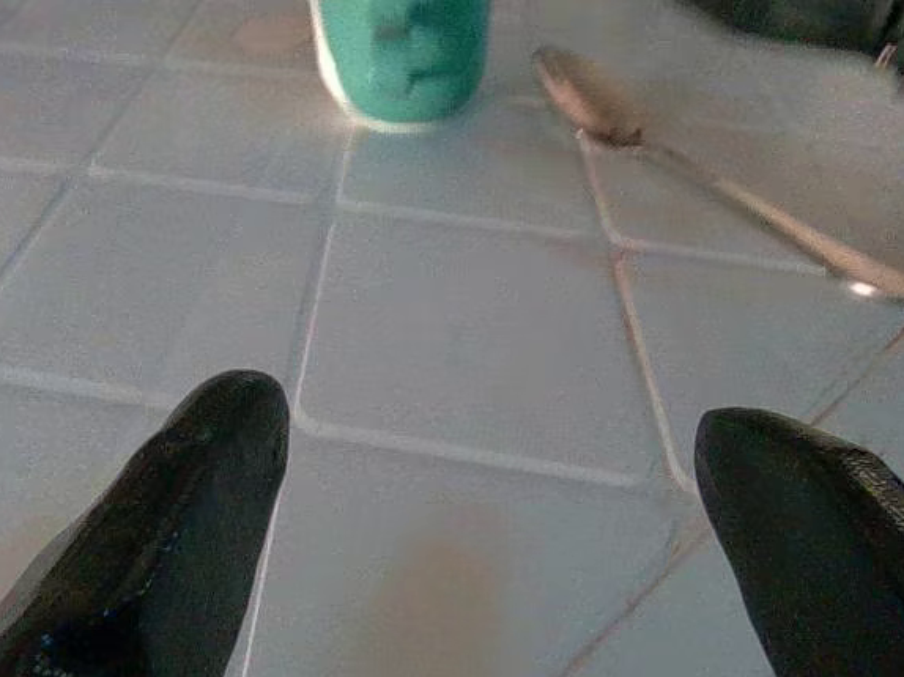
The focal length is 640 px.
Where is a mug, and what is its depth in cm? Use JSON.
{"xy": [400, 62], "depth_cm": 25.6}
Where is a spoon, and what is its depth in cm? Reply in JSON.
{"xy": [698, 173], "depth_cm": 27.8}
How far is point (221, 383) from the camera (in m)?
0.09
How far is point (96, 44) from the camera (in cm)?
35.2
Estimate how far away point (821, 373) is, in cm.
20.4
